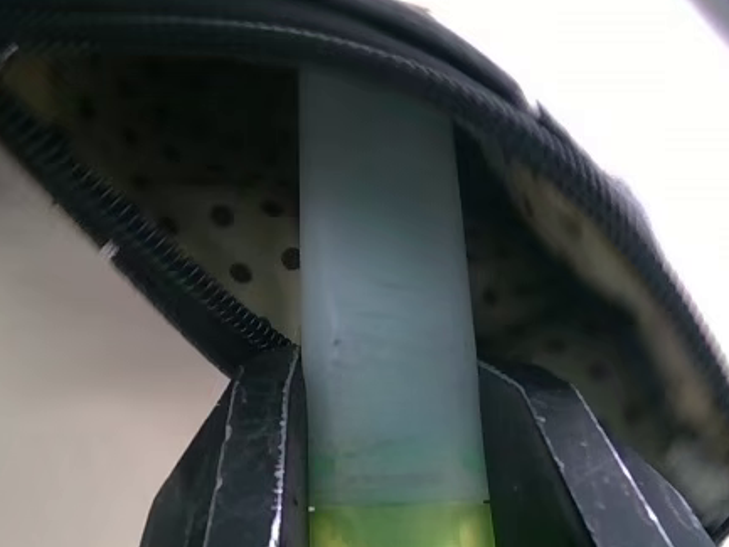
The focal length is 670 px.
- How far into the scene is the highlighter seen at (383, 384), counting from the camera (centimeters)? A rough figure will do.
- approx. 9 centimeters
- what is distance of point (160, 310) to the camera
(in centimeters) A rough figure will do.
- approx. 10 centimeters
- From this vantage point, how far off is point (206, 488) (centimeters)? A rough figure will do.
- approx. 6 centimeters
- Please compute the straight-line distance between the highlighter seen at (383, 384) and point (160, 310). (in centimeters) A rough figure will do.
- approx. 4 centimeters
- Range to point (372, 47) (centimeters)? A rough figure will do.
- approx. 8 centimeters
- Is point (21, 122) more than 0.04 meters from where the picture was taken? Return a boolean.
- true
